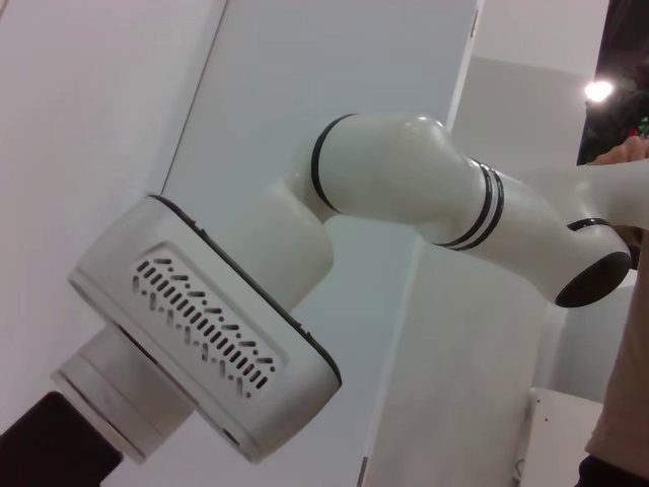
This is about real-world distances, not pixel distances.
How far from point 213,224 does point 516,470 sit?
1.22 m

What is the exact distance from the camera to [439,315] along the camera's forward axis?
5.861ft

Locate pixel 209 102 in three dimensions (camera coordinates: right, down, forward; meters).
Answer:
(-0.162, -0.216, 0.927)

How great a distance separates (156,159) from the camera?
2.845 feet

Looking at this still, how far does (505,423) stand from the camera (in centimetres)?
171.3

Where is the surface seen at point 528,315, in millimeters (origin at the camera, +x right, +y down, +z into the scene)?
(600, 194, 1769)

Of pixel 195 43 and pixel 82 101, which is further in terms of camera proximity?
pixel 195 43

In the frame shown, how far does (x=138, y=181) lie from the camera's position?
0.83 metres

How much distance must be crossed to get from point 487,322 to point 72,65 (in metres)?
1.40

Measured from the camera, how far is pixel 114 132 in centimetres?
75.1

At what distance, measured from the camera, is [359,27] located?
929 millimetres

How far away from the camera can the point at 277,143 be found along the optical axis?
0.90 metres

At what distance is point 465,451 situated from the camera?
5.578 ft

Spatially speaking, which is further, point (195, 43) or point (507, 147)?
point (507, 147)

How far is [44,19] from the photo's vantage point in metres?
0.60

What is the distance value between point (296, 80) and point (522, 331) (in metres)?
1.15

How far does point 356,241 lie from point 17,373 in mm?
446

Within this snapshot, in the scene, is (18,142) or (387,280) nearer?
(18,142)

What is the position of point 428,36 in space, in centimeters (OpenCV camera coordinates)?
(16.2, -31.0, 91.3)

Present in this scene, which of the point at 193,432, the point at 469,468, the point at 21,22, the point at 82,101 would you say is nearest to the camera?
the point at 21,22

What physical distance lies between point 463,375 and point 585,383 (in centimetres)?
151.4

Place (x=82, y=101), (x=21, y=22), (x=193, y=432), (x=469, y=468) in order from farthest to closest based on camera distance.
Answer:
(x=469, y=468) → (x=193, y=432) → (x=82, y=101) → (x=21, y=22)

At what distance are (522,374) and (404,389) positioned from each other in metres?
0.33
